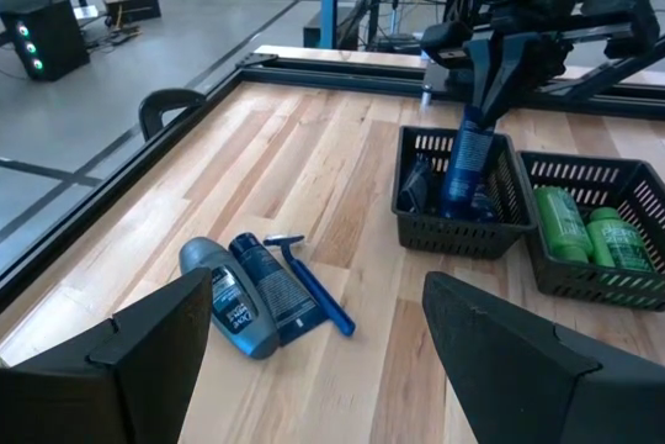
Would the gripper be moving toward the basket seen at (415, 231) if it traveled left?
no

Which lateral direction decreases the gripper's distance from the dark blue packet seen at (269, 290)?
left

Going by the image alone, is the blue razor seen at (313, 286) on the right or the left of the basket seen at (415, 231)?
left

